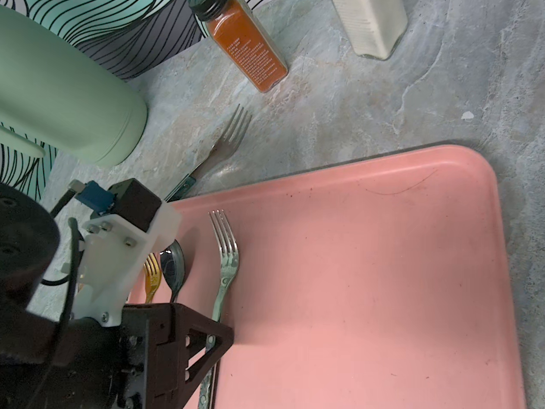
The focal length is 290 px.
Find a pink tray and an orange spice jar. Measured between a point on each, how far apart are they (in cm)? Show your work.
Pink tray: at (387, 289), depth ≈ 20.7 cm
Orange spice jar: at (250, 50), depth ≈ 29.7 cm
Difference across the image ≈ 24.3 cm
Depth difference = 29.7 - 20.7 = 9.0 cm
Straight-line distance = √(difference across the image² + depth difference²) = √(24.3² + 9.0²) = 25.9 cm
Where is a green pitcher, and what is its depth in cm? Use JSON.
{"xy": [20, 78], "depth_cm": 35.0}
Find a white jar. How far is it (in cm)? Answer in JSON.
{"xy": [370, 14], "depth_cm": 23.6}
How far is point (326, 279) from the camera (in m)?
0.230
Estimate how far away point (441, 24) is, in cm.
25.1
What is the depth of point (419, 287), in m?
0.198
